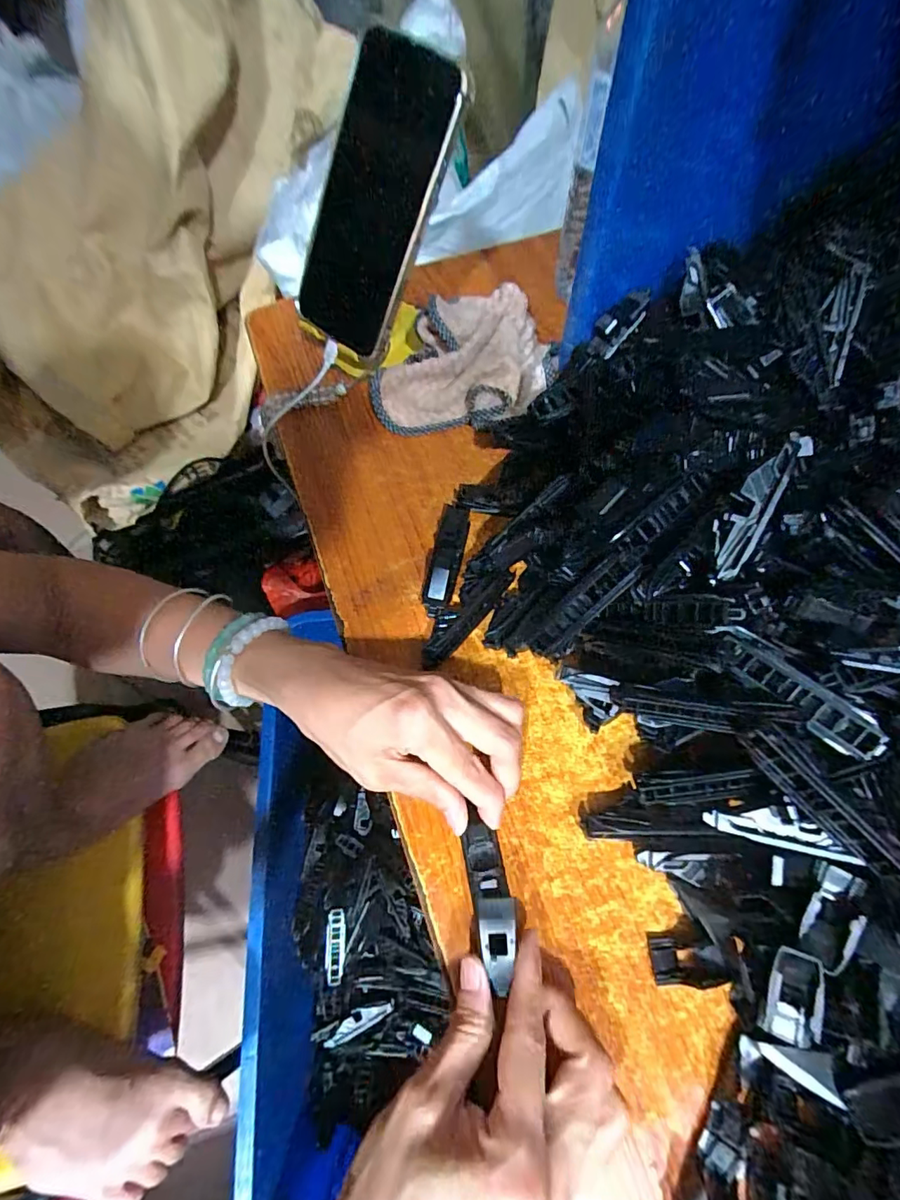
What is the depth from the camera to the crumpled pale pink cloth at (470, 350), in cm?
38.0
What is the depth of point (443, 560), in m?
0.330
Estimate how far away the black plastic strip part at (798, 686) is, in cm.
23.7
